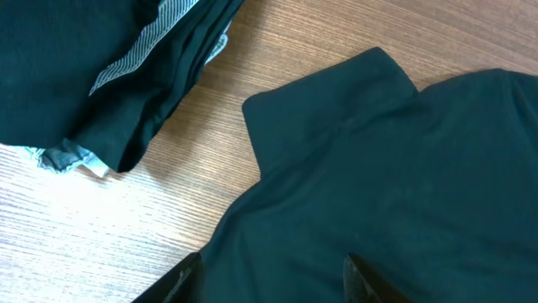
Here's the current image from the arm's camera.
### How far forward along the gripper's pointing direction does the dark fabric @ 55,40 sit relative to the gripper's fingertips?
8.4 centimetres

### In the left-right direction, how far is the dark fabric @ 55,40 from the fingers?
left: 10.8 centimetres

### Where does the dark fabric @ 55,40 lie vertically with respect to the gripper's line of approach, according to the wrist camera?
up: 6.4 centimetres

